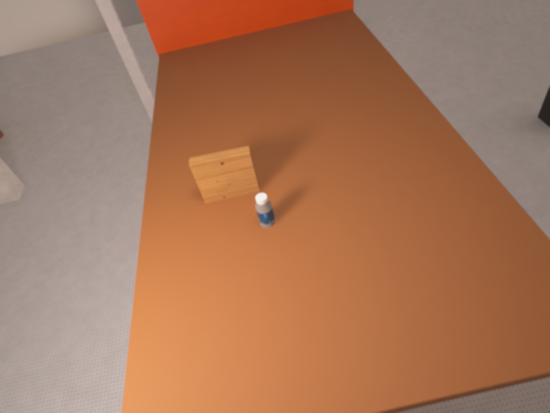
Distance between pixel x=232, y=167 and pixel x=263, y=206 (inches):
6.3in
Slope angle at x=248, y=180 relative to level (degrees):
90 degrees
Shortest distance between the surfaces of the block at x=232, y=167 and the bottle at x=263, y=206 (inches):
4.0in
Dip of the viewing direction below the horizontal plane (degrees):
46 degrees
